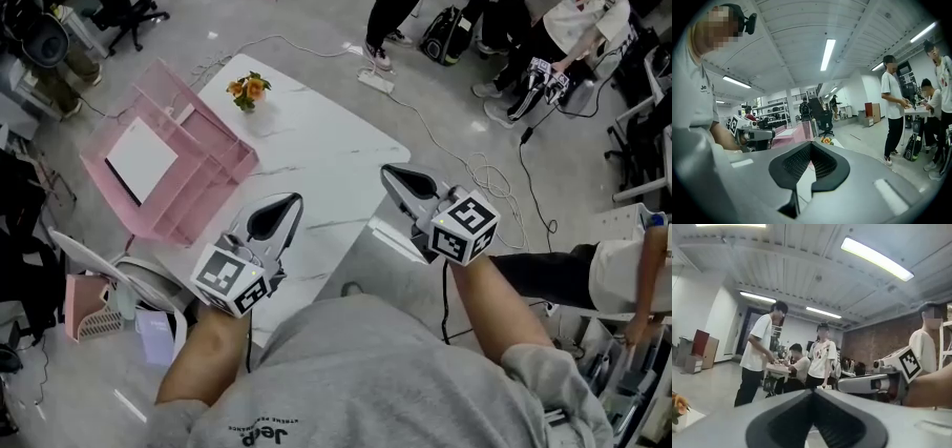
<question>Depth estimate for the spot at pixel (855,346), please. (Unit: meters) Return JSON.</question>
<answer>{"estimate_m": 4.57}</answer>
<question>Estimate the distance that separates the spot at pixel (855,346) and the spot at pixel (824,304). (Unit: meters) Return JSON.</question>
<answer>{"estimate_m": 2.08}</answer>
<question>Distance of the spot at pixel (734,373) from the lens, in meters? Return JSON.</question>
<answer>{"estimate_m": 3.07}</answer>
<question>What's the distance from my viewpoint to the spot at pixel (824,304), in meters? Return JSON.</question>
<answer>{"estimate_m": 4.10}</answer>
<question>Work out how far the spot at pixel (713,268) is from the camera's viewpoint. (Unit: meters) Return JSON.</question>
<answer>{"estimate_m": 2.60}</answer>
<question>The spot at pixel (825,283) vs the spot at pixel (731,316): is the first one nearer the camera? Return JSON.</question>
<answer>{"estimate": true}</answer>
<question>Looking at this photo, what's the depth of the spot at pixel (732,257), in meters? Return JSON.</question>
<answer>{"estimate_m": 2.18}</answer>
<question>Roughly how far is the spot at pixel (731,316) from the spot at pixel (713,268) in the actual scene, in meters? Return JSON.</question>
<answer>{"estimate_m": 1.73}</answer>
